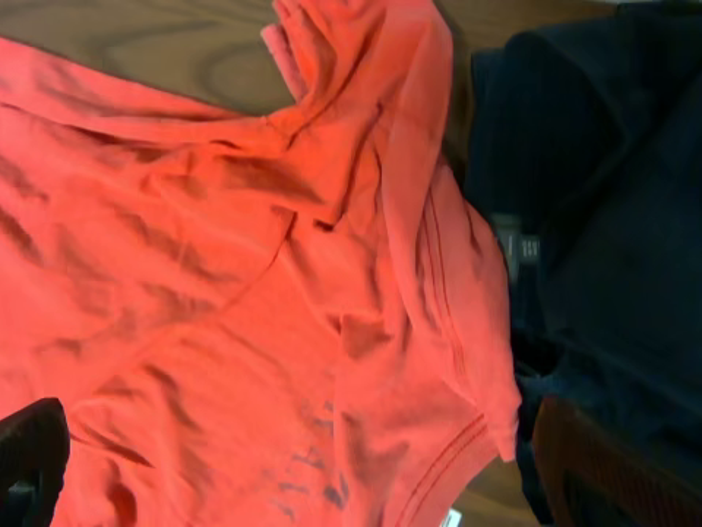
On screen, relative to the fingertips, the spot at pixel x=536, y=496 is lower.
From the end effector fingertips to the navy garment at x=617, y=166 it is 9.0 in.
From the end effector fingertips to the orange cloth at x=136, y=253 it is 10.7 in.
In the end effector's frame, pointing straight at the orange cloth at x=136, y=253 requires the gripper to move down.
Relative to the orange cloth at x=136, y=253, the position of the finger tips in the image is lower.
